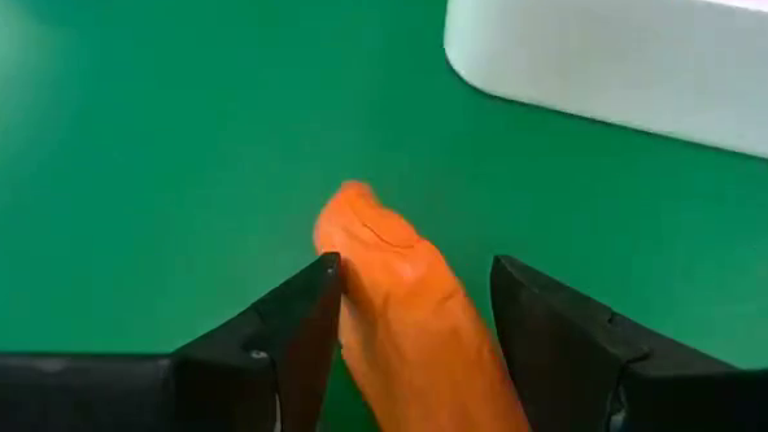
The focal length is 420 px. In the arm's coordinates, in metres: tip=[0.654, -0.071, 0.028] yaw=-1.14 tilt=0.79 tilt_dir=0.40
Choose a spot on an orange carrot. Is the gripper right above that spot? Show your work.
Orange carrot: at (409, 304)
Where the gripper would land: (404, 275)
Offset right in the picture: about 0.000 m
Offset up in the picture: about -0.009 m
Picture right, in the arm's axes = (cos(yaw), sin(yaw)) = (cos(-1.14), sin(-1.14)) = (0.418, -0.909)
Picture up, in the arm's axes = (-sin(yaw), cos(yaw)) = (0.909, 0.418)
Move = offset right * picture right + offset up * picture up = 0.000 * (0.418, -0.909) + (-0.009) * (0.909, 0.418) = (-0.008, -0.004) m
Goal = tip + move = (0.654, -0.071) + (-0.008, -0.004) = (0.646, -0.075) m
Length of the move = sqrt((-0.008)^2 + (-0.004)^2) = 0.009 m
Lined up (within 0.02 m)? 0.009 < 0.02, so yes
